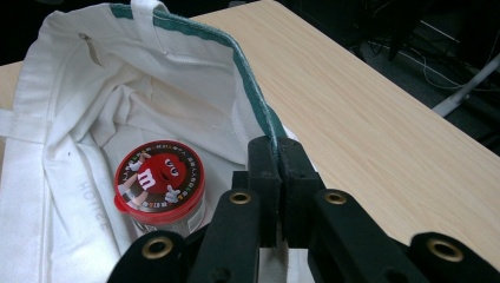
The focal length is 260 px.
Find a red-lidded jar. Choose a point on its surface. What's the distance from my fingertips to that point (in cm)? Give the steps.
Where the fingertips would meet: at (269, 156), depth ≈ 11.2 cm
Red-lidded jar: at (160, 173), depth ≈ 18.8 cm
Ahead = object depth − fingertip depth = 18.8 − 11.2 = 7.6 cm
Right of the fingertips ≈ -7.4 cm
Down from the fingertips ≈ 1.8 cm
Distance = √(ahead² + right² + down²) = √(7.6² + (-7.4)² + 1.8²) = 10.8 cm
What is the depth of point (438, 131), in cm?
36.7
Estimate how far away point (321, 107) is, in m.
0.364
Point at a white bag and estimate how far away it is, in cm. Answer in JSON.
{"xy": [136, 77], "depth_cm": 27.8}
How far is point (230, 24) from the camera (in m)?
0.462
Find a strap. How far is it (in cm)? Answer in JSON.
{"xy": [21, 126], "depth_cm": 23.8}
